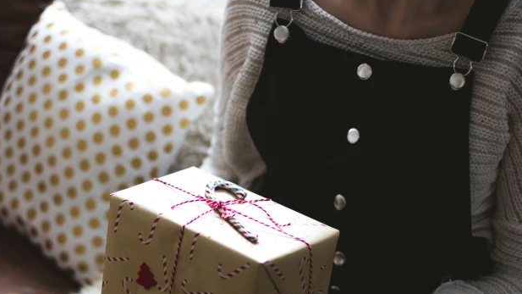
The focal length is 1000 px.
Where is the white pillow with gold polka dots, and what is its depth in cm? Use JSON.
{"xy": [74, 137], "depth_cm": 172.6}
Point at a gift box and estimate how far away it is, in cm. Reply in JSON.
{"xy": [214, 264], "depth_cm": 113.7}
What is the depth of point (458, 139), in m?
1.325
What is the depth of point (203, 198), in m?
1.213
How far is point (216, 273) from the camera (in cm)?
114.0
